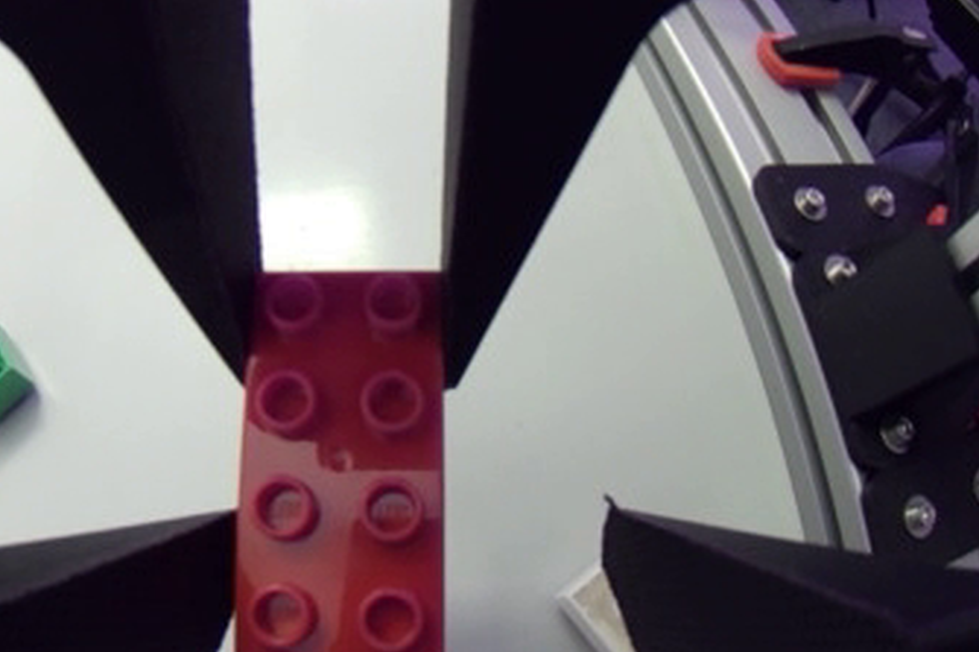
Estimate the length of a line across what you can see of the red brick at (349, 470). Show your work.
True size ≈ 3.0 cm
Endpoints: (241, 470), (442, 470)
Size in the image = 442 − 241 = 201 px
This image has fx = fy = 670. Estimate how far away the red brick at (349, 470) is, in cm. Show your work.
Depth = focal length × true size ÷ size in the image = 670 × 3.0 ÷ 201 = 10.0 cm
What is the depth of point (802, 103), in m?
0.244
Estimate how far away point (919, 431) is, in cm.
17.5
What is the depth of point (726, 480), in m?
0.221
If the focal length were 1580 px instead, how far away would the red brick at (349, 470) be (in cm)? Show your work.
Depth = focal length × true size ÷ size in the image = 1580 × 3.0 ÷ 201 = 23.6 cm
